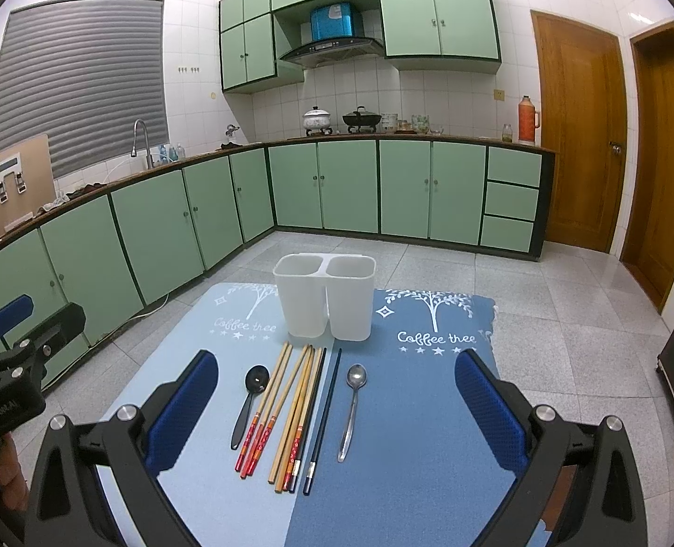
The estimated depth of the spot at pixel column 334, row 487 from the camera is 0.246 m.
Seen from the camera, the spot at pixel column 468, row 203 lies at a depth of 1.719 m.
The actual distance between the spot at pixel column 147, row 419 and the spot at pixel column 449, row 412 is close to 0.352 m.
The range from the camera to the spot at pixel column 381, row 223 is 2.072 m.
